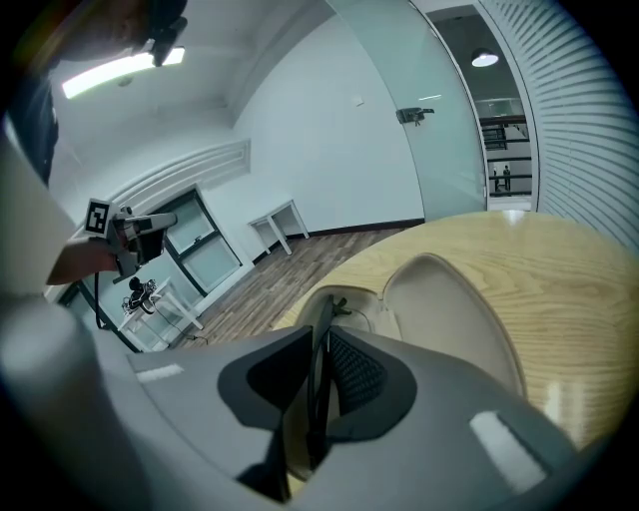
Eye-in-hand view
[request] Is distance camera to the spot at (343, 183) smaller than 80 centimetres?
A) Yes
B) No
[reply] B)
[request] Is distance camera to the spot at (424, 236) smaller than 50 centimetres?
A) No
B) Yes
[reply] B)
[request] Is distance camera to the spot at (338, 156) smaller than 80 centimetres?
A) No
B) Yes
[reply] A)
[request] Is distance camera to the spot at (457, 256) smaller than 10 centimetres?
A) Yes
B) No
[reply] B)
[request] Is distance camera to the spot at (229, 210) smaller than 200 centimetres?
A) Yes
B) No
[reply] B)
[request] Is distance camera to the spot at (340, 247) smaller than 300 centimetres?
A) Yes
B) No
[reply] A)
